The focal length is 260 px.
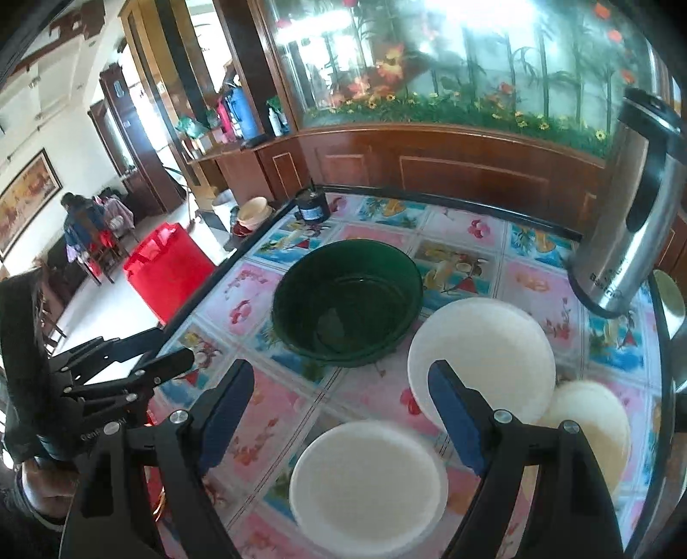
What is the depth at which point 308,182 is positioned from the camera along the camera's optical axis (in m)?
1.41

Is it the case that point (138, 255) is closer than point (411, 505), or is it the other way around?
point (411, 505)

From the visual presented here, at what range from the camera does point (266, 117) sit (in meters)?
1.21

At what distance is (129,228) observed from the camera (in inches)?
97.32

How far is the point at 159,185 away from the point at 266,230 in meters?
3.44

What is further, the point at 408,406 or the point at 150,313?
the point at 150,313

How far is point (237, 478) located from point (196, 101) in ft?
7.32

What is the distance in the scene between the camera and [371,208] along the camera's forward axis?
19.31 inches

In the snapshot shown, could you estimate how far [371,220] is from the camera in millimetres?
467

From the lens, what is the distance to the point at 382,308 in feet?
1.09

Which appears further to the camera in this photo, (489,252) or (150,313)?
(150,313)

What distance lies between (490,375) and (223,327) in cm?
36.9

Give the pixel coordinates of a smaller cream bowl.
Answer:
(597, 426)

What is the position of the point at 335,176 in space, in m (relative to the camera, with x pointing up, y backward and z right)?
(0.605, -1.303, -0.030)

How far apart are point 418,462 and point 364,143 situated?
121.0 centimetres

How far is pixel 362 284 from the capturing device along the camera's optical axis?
36.1cm

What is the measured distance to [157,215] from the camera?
3.14m

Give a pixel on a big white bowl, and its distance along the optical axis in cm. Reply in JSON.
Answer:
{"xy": [481, 353], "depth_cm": 25.2}

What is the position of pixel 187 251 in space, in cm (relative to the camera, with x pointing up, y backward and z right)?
(11.2, -65.9, -43.7)
